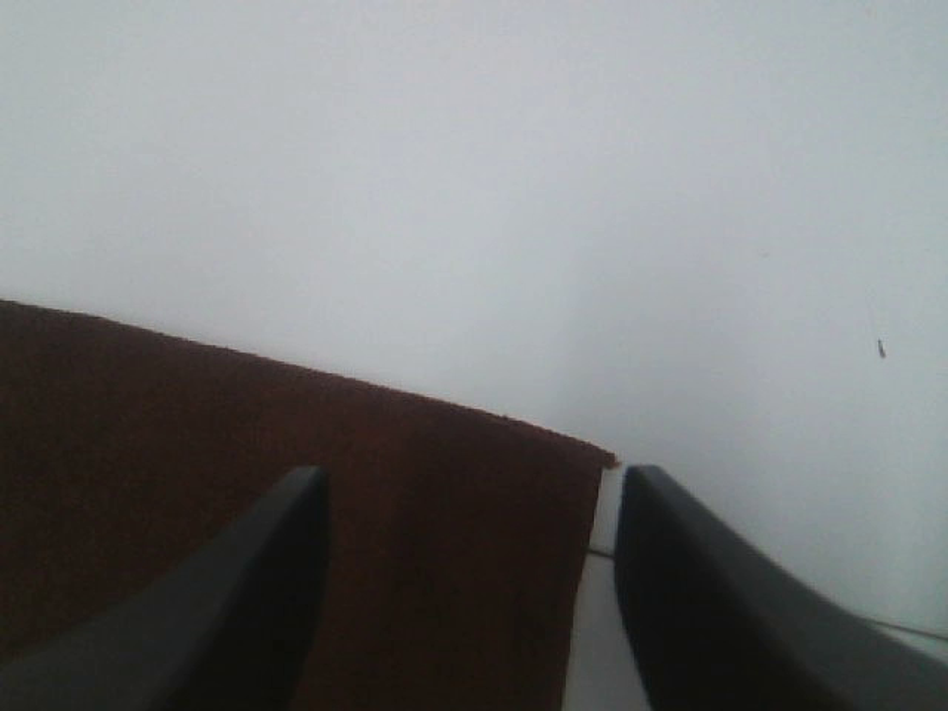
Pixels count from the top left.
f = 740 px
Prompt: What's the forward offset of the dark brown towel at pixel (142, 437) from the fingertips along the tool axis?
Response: approximately 7.8 centimeters

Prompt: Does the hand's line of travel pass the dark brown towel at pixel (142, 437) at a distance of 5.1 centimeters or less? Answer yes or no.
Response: no

